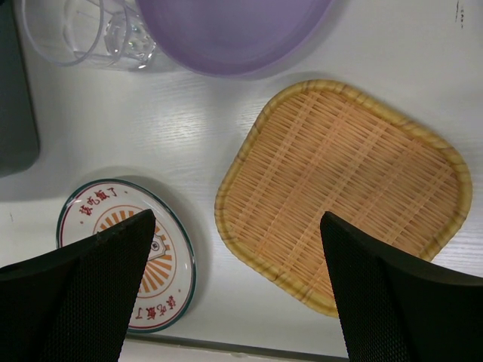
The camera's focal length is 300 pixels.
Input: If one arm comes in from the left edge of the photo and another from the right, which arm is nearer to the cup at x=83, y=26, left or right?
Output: left
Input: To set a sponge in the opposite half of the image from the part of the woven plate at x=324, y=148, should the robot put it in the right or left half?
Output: left
